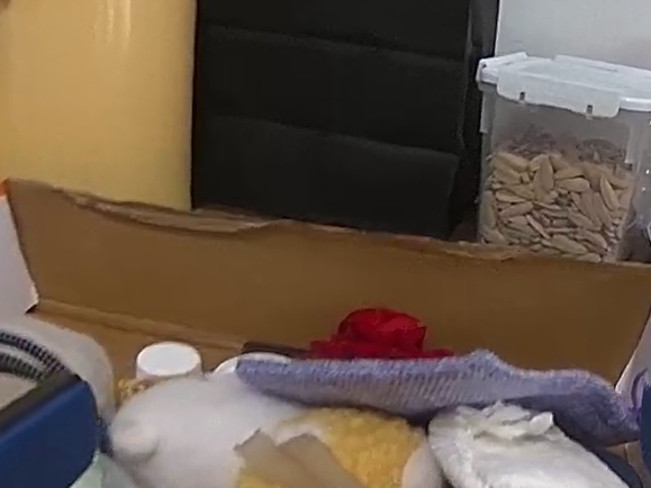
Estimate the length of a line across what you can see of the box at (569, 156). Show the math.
Real size ~ 10.1 cm
Edges: (484, 141), (640, 169)
Apparent size = sqrt((640 - 484)**2 + (169 - 141)**2) = 158 px
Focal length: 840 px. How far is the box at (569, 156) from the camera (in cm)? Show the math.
Distance = focal length * real size / apparent size = 840 * 10.1 / 158 = 53.7 cm
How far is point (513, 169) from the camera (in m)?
0.527
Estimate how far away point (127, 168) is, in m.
0.495
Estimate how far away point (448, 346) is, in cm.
38.2
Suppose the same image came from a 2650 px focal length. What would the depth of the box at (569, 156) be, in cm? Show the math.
Distance = focal length * real size / apparent size = 2650 * 10.1 / 158 = 169.4 cm
